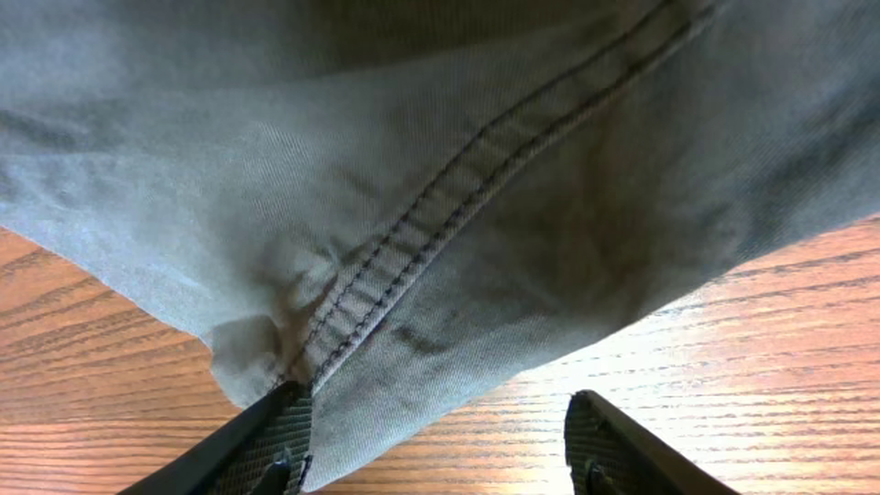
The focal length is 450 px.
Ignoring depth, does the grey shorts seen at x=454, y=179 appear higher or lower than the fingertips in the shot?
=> higher
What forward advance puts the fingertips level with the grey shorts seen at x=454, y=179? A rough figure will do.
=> 2 cm
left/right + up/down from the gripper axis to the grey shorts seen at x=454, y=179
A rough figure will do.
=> right 0 cm, up 4 cm
